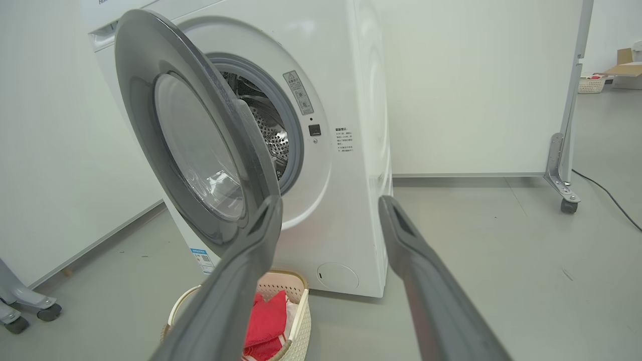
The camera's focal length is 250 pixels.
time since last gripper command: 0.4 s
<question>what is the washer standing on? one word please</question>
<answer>floor</answer>
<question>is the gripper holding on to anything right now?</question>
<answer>no, the gripper's fingers are open with nothing between them.</answer>
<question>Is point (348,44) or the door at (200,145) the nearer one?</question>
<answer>point (348,44)</answer>
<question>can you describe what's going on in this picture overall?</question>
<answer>a white front-loading washing machine stands with its round door swung open. below it there's a light-colored basket with red fabric inside, and the two gripper fingers reach in from the bottom of the view. white panels on wheeled stands surround the area.</answer>
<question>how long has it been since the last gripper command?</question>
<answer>it's been 0.4 s since the last gripper command.</answer>
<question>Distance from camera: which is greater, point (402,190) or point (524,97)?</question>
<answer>point (402,190)</answer>
